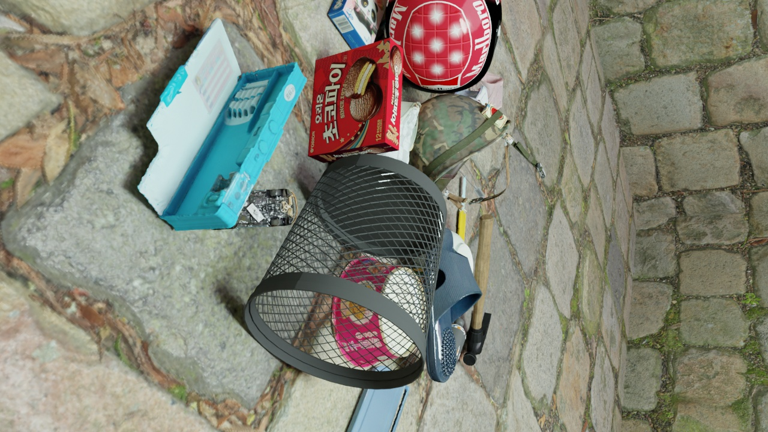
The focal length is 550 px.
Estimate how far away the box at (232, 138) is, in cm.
59.8
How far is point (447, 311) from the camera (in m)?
0.89
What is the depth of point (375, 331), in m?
0.83
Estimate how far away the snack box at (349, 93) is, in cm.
79.1
